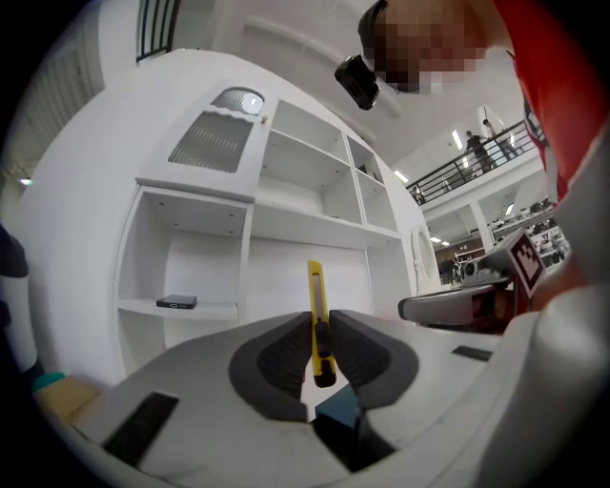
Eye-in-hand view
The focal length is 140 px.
1. What's the range from the camera to the spot at pixel column 203, row 190, in cm?
~26.2 cm.
2. What's the range from the camera to the spot at pixel column 218, row 193, in cm?
~28.0 cm.
3. What's the range from the camera to the spot at pixel column 224, row 195, in cm?
~28.9 cm.
4. What's the range from the camera to the spot at pixel column 206, row 126, in cm?
~28.7 cm.
